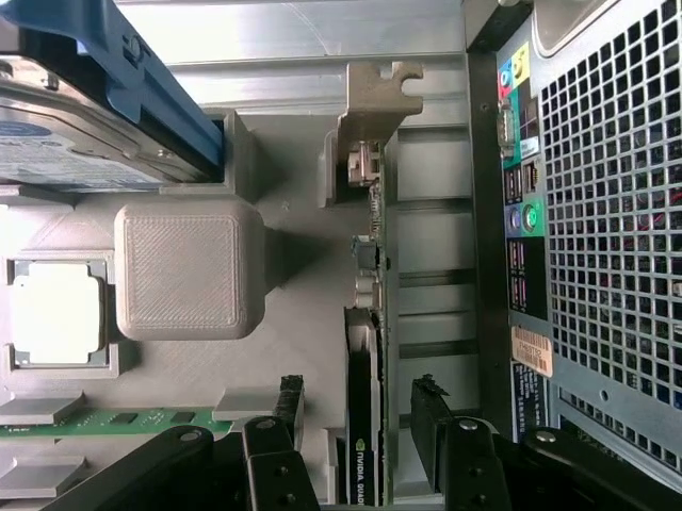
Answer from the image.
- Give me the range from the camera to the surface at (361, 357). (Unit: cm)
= 15.1
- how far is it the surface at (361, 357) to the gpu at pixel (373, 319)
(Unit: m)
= 0.014
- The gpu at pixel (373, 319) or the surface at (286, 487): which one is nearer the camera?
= surface at (286, 487)
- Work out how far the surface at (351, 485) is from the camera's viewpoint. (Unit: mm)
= 157
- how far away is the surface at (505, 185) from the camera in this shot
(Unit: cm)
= 21.2
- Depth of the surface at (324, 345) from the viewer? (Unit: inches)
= 8.9
